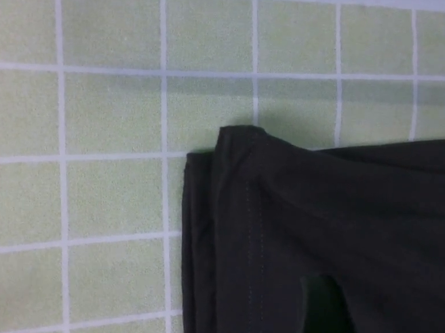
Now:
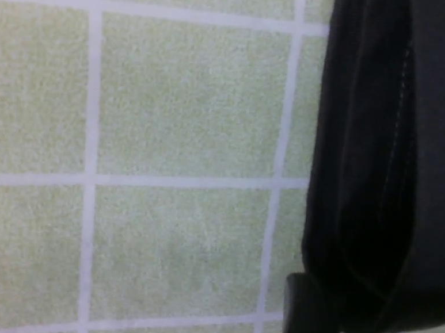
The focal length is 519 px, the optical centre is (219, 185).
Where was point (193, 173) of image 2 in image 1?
out of view
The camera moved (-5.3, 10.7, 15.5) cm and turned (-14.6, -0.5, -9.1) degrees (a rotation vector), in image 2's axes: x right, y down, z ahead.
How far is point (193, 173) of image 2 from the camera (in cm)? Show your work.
In image 1: out of view, so can't triangulate
Estimated depth ≈ 12.8 cm
